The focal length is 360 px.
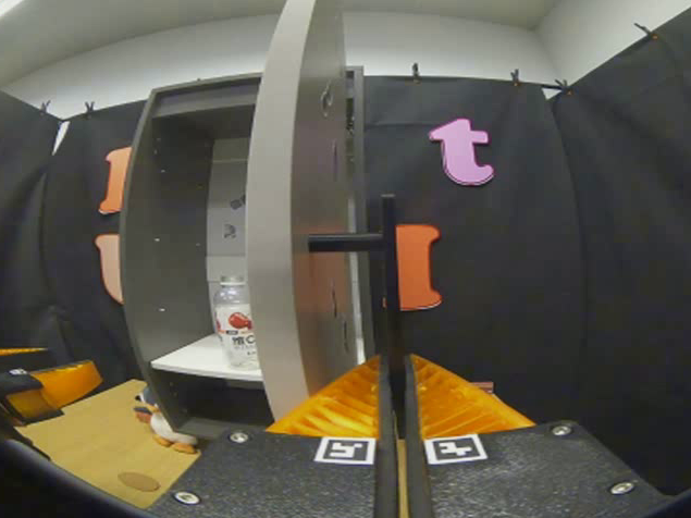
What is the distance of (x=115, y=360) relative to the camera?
99.2cm

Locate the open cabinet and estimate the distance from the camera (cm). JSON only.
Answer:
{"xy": [155, 238], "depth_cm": 58.1}

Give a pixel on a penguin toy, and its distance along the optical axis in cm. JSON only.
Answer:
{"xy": [163, 430], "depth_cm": 58.8}

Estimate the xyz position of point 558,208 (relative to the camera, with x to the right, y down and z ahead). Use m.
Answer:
(0.645, -0.163, 0.898)

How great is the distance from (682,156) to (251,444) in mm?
966

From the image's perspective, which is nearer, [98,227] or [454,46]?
[98,227]

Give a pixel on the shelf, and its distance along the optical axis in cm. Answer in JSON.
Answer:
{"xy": [201, 361], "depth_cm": 59.9}

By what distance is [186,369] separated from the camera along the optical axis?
1.837ft

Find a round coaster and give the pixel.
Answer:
(138,481)

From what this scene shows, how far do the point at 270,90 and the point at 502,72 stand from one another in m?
2.15

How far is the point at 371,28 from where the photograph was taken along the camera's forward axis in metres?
1.63

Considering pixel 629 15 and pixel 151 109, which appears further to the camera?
pixel 629 15

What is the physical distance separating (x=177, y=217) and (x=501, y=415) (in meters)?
0.72

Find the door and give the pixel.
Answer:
[296,185]

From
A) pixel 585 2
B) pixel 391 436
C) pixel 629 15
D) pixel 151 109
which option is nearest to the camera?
pixel 391 436

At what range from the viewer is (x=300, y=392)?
0.349 feet

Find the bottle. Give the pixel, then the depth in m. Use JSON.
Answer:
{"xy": [233, 323], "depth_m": 0.519}

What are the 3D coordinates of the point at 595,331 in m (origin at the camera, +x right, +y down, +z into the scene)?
(0.719, 0.266, 0.805)

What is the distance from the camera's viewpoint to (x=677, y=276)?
1.763ft

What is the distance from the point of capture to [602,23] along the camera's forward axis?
3.285 feet

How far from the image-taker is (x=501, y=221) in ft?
3.03

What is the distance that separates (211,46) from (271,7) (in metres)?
0.46

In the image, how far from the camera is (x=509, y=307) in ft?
2.98
